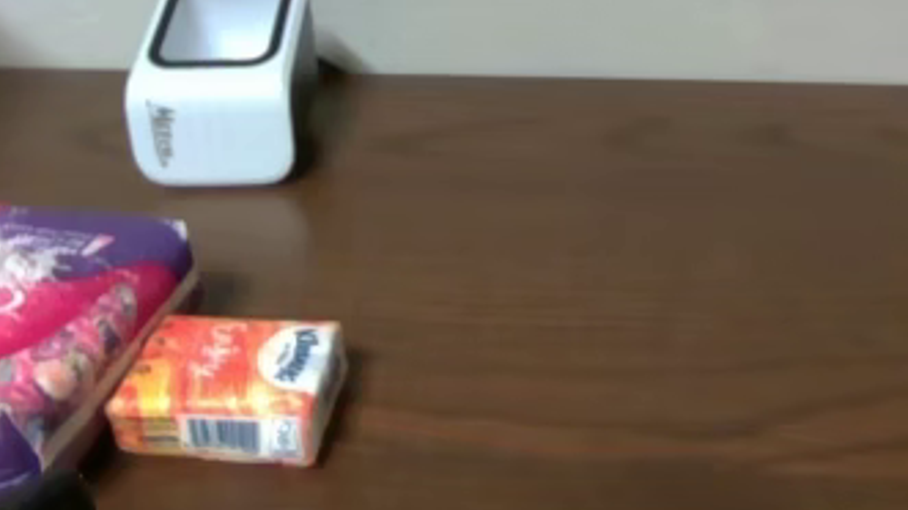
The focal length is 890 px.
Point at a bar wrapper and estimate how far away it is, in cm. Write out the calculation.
Position in the image: (229, 385)
Opposite edges: (124, 379), (337, 395)
Size in the image = sqrt((337 - 124)^2 + (395 - 379)^2) = 214 px
Real size: about 7.4 cm
Distance from the camera = focal length * real size / size in the image = 890 * 7.4 / 214 = 30.8 cm
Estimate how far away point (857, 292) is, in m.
0.397
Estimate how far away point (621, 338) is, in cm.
37.2
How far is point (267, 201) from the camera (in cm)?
47.3
